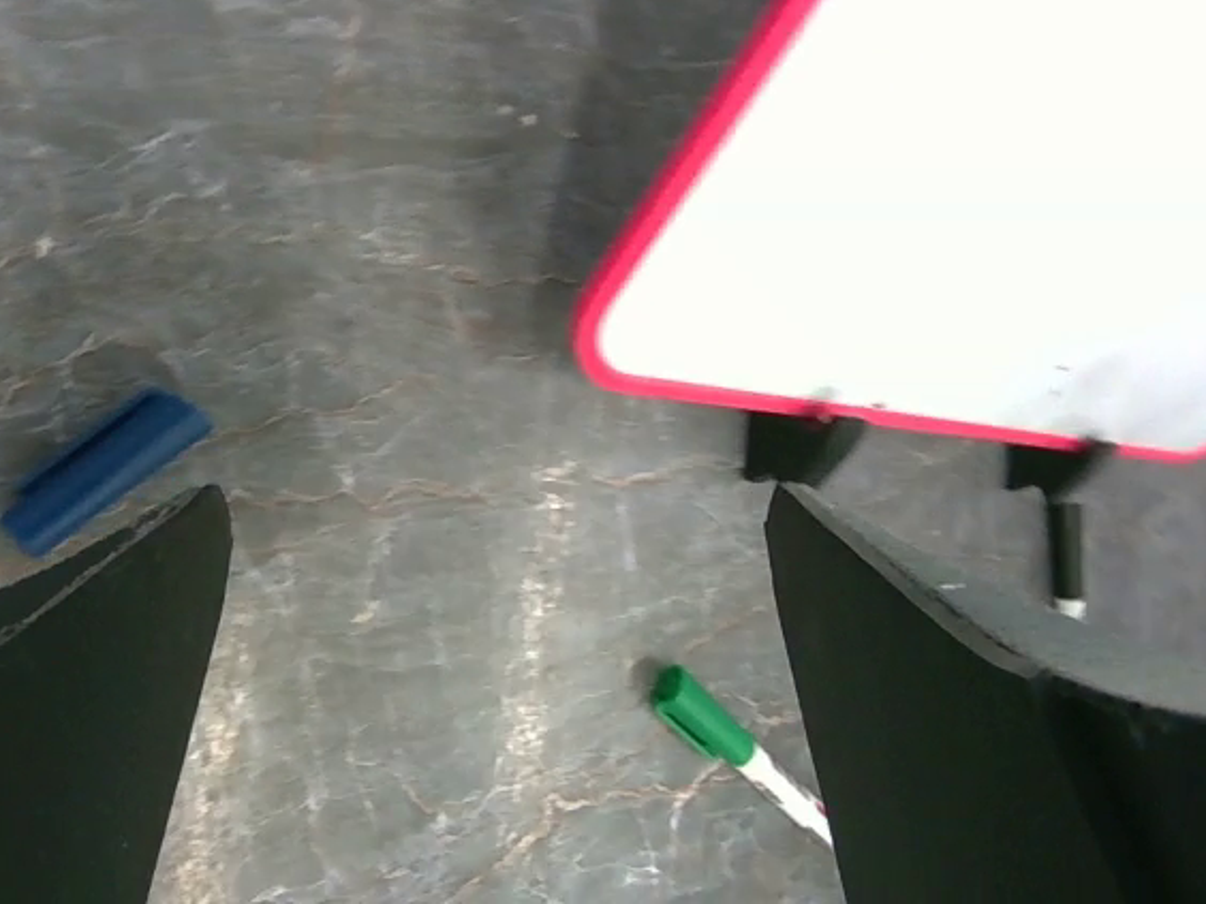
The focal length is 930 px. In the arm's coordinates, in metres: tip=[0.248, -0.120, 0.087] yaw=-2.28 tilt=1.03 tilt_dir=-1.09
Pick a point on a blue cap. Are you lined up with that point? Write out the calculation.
Blue cap: pixel (103, 471)
Spot straight below the gripper: (324, 486)
Gap right in the image: about -0.049 m
Gap up in the image: about 0.005 m
Image right, in the arm's axes = (cos(yaw), sin(yaw)) = (cos(-2.28), sin(-2.28)) = (-0.651, -0.759)
Image up, in the arm's axes = (-sin(yaw), cos(yaw)) = (0.759, -0.651)
Move = gap right * image right + gap up * image up = -0.049 * (-0.651, -0.759) + 0.005 * (0.759, -0.651) = (0.036, 0.034) m
Target = tip + move = (0.248, -0.120) + (0.036, 0.034) = (0.284, -0.086) m
Distance to move = sqrt(0.036^2 + 0.034^2) = 0.050 m
Lined up (within 0.02 m)? 0.050 >= 0.02, so no
